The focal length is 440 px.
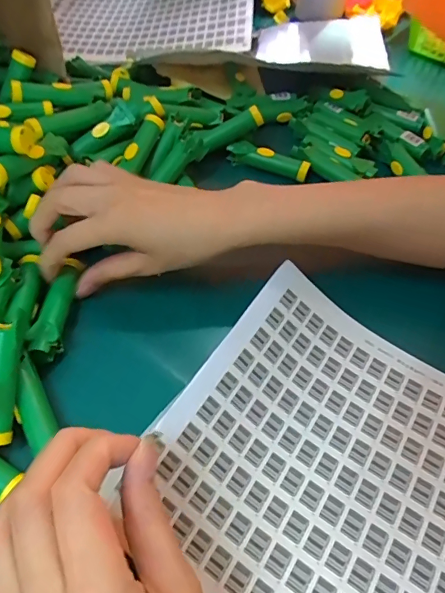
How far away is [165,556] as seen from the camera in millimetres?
181

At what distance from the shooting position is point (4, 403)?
0.822 ft

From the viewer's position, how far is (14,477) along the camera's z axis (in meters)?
0.24

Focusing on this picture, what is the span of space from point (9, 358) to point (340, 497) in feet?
0.69

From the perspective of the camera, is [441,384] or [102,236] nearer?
[102,236]

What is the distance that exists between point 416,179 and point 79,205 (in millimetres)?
228

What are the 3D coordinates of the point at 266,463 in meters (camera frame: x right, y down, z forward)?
(0.026, 0.099, 0.266)

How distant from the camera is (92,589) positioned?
0.486 feet

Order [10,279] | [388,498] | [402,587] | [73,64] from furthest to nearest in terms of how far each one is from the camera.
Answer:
[73,64] > [10,279] > [388,498] > [402,587]

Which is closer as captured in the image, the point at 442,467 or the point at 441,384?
the point at 442,467

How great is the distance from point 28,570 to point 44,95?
1.182 ft

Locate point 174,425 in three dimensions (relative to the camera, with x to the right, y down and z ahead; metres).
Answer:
(-0.028, 0.074, 0.253)

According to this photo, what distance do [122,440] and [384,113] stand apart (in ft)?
1.33

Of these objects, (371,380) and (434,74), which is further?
(434,74)

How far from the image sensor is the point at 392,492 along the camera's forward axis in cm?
26.5

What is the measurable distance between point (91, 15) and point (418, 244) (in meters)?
0.56

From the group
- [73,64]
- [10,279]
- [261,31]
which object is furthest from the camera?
[261,31]

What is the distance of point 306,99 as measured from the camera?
17.65 inches

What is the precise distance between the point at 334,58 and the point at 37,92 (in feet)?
1.19

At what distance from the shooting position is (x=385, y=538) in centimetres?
25.2

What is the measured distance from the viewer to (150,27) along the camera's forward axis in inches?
22.13

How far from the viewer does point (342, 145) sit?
1.370 feet

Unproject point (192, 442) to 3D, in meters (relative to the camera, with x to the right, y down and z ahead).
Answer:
(-0.018, 0.084, 0.254)
